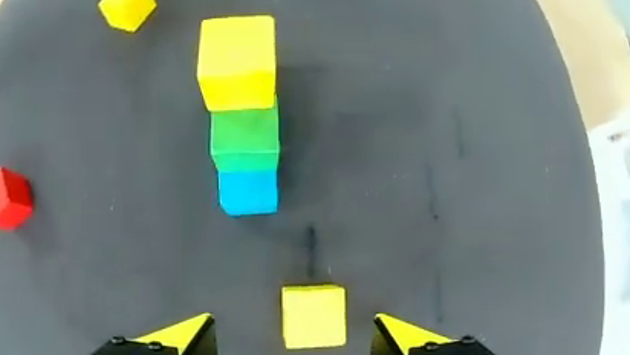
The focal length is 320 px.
Query: Measured side to side, is the loose yellow cube larger than 0.6 inches? Reply YES or NO.
Result: YES.
Query: What's the range from the camera to the loose yellow cube (inches)?
Result: 6.0
